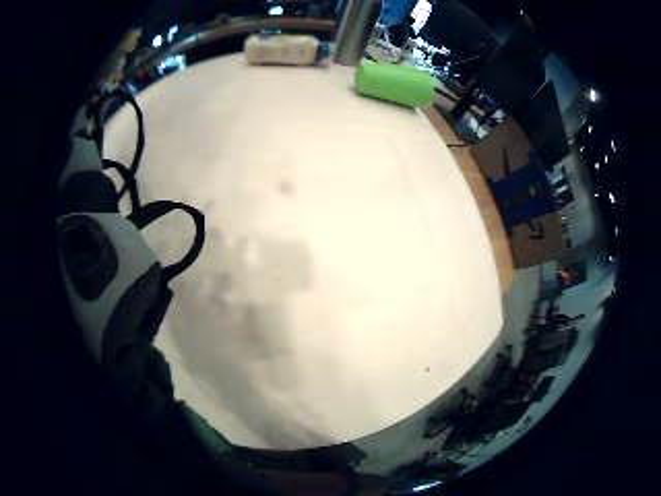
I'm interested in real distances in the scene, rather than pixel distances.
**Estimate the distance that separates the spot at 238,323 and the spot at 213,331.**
2.1 cm.

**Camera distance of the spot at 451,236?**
15.1 cm.

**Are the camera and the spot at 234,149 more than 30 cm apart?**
No.

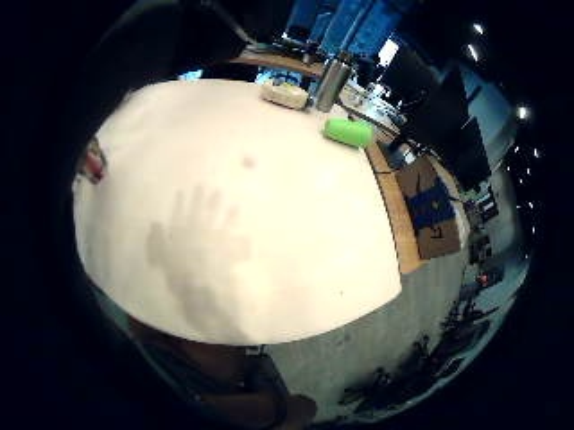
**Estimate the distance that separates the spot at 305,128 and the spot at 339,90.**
22.7 cm.

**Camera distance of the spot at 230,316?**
15.7 cm.

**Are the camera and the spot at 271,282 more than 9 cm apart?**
Yes.

